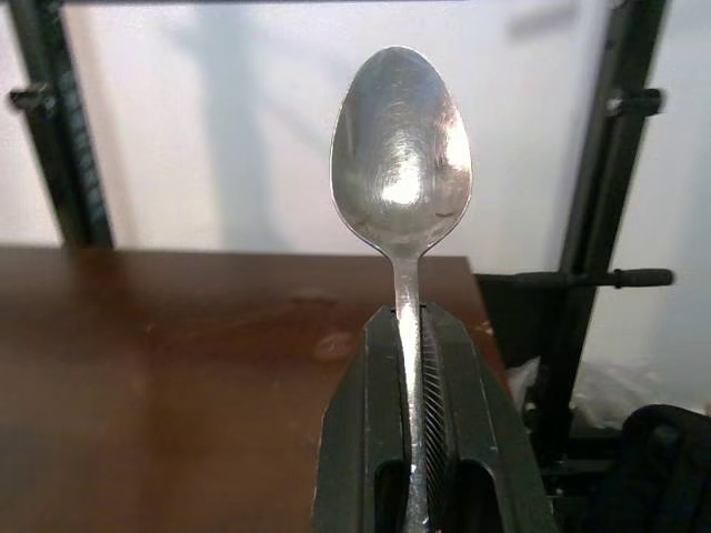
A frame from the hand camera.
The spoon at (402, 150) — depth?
About 12.1 centimetres from the camera.
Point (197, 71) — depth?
About 77.9 centimetres from the camera.
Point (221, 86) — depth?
About 78.6 centimetres from the camera.
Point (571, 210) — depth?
About 69.8 centimetres from the camera.
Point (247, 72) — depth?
About 77.5 centimetres from the camera.
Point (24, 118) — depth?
About 66.1 centimetres from the camera.
